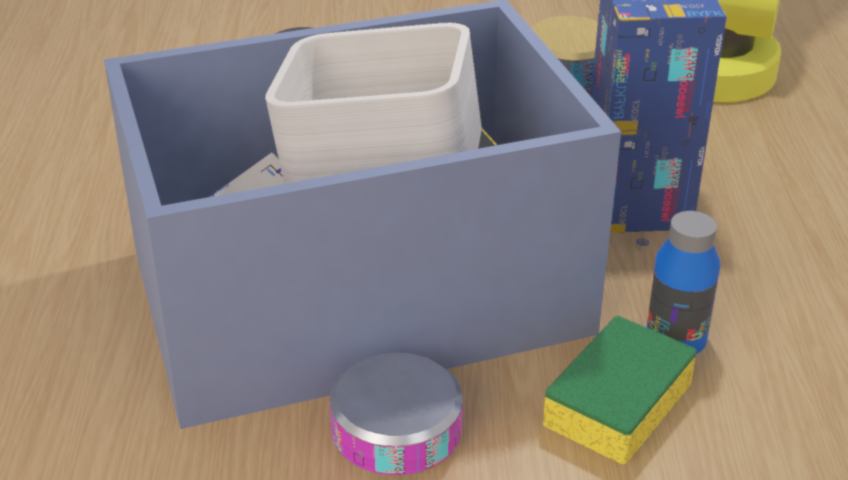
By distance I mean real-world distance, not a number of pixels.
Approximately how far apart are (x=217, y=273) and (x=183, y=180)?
198mm

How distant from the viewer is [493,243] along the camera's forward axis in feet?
2.722

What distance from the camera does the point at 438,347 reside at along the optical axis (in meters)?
0.868

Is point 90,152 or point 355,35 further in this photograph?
point 90,152

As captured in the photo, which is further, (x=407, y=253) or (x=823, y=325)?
(x=823, y=325)

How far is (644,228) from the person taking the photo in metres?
1.009

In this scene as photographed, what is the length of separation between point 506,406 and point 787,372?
19.9 centimetres

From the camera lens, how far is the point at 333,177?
30.23 inches

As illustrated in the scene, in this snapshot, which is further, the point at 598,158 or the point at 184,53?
the point at 184,53

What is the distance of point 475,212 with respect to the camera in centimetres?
81.0

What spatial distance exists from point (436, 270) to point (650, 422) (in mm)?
169

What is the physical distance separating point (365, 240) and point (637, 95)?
262 millimetres

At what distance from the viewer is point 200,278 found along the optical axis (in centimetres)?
77.0

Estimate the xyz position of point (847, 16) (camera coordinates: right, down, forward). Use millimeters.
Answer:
(437, -231, 1315)

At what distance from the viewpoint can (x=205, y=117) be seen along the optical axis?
92.7cm

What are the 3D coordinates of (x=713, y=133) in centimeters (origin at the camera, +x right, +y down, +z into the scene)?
(25.7, -9.5, 113.1)

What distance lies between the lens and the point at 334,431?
809 mm
